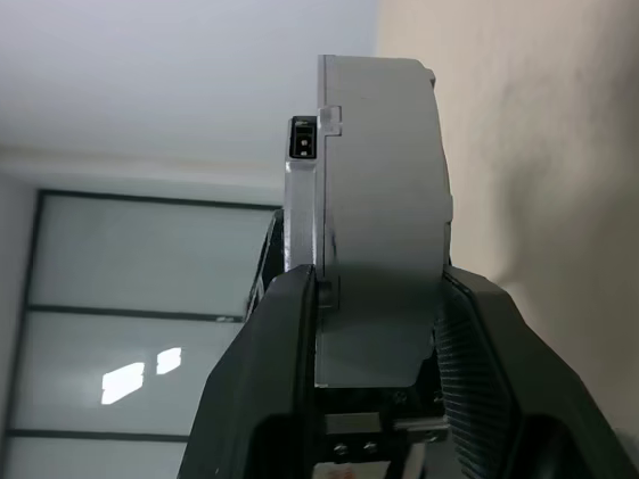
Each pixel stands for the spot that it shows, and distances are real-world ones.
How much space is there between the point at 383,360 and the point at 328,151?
4.8 centimetres

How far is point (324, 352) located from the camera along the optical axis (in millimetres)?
100

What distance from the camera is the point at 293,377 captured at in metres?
0.064

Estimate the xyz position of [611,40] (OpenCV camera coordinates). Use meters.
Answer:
(0.107, -0.073, 0.161)

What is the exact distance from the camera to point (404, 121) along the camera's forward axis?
98 mm

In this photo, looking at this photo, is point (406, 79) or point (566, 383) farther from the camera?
point (406, 79)

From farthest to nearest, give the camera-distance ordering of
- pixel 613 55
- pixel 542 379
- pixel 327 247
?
1. pixel 613 55
2. pixel 327 247
3. pixel 542 379

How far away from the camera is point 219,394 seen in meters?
0.065

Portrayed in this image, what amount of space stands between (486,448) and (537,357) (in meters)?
0.016

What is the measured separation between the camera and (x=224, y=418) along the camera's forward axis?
6.2 centimetres

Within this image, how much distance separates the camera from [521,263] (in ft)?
0.705

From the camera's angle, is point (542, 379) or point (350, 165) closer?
point (542, 379)

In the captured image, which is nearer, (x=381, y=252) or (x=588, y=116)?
(x=381, y=252)

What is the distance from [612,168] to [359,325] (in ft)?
0.396

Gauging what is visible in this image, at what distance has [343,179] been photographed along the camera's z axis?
9.1cm

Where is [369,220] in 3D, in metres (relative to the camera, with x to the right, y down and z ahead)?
(0.010, -0.004, 0.089)

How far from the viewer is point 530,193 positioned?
210mm

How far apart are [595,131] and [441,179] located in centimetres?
11.2

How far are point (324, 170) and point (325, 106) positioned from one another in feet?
0.056

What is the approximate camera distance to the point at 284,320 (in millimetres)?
73

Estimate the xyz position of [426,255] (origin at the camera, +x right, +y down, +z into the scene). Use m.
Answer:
(0.022, 0.003, 0.090)

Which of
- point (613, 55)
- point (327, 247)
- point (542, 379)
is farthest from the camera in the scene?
point (613, 55)

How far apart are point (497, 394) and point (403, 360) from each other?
0.039 meters
